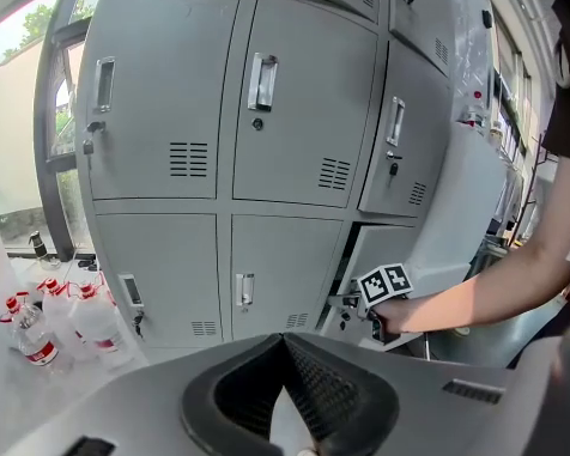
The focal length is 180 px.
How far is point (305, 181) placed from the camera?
1.214ft

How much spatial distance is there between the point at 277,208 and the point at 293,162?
9.9 cm

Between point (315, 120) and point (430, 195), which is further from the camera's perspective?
point (430, 195)

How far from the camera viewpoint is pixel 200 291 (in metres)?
0.397

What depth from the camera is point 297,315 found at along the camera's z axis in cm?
52.9

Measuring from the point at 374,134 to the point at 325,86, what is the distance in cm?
15.1

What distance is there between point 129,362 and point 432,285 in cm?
150.4

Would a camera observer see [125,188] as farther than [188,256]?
No

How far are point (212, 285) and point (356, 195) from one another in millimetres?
407

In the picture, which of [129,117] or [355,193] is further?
[355,193]

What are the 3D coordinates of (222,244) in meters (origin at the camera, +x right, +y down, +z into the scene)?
(-0.134, 0.034, 0.370)

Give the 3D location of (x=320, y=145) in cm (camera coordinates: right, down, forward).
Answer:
(7.1, -16.7, 34.9)

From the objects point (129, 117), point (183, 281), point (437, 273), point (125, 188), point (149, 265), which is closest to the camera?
point (129, 117)

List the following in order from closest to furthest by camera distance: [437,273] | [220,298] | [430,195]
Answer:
[220,298]
[430,195]
[437,273]

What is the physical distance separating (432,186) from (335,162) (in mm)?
367

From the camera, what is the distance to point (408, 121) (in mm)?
364

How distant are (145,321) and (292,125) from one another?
1.988 ft

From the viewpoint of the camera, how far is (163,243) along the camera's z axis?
1.080ft

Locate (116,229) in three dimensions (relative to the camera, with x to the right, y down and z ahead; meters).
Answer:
(-0.342, -0.007, 0.286)

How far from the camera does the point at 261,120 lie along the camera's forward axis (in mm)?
303

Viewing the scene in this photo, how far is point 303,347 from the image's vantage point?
82 millimetres

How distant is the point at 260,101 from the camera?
289 mm

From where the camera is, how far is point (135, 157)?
25.8 cm
